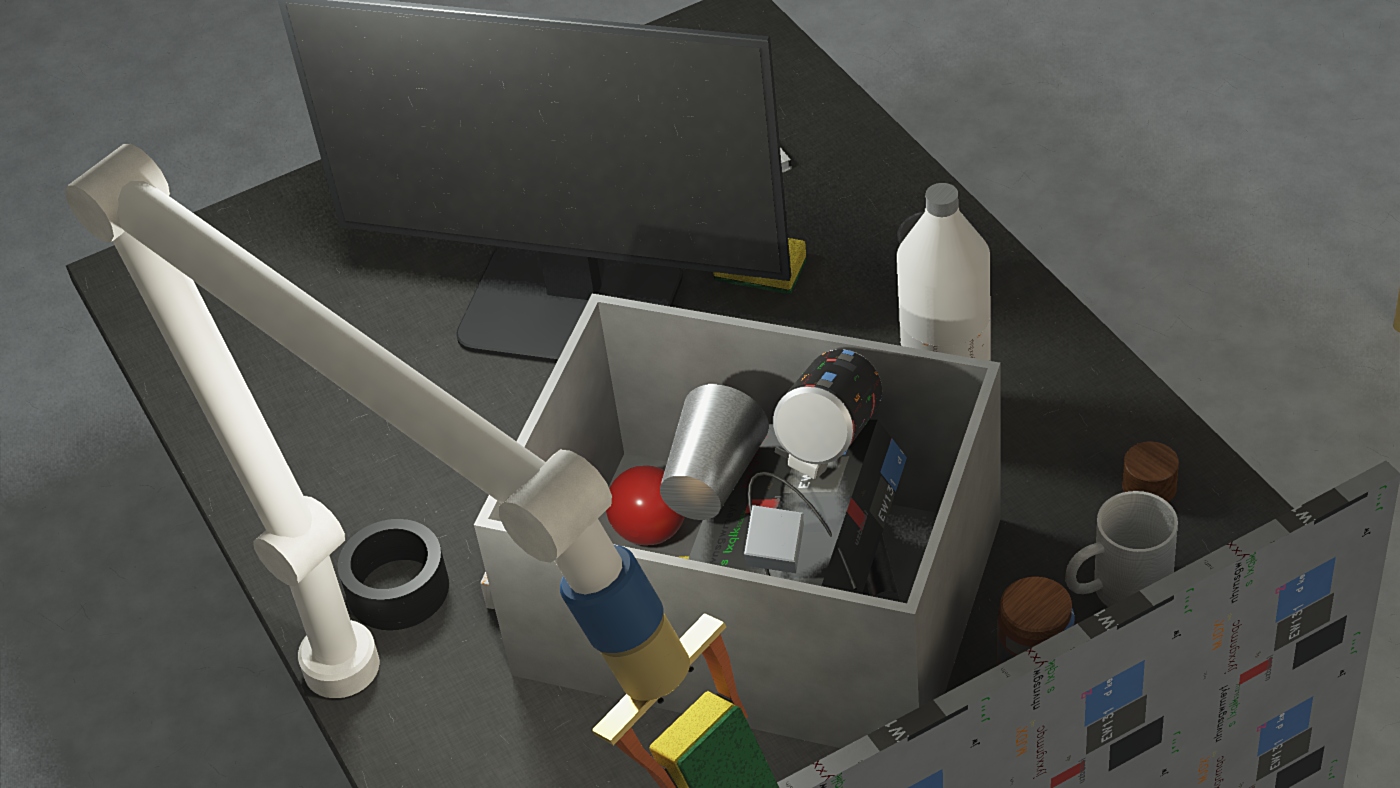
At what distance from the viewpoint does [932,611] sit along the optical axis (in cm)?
202.0

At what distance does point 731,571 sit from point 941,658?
0.778 ft

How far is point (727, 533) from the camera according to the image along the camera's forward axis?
2171 millimetres

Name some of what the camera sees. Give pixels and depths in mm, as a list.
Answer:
- cup (711,449): 2135 mm

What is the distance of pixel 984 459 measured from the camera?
214.2cm

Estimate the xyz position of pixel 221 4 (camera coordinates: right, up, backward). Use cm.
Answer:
(-83.9, 68.3, -410.0)

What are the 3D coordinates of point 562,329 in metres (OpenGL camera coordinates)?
(-0.148, 0.069, -2.520)

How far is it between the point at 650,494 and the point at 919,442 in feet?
0.86

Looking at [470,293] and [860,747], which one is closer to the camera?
[860,747]

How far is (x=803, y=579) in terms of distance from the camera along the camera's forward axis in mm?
2087

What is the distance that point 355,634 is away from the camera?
2.22 meters

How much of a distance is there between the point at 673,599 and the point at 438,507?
0.41 m

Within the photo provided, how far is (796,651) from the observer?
2.04m

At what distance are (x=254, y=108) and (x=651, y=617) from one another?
2373 mm

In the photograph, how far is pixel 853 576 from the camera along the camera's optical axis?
2.12 meters

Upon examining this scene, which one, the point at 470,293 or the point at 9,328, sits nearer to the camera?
the point at 470,293

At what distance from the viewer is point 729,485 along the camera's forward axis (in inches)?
84.23

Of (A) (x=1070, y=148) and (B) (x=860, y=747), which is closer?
(B) (x=860, y=747)
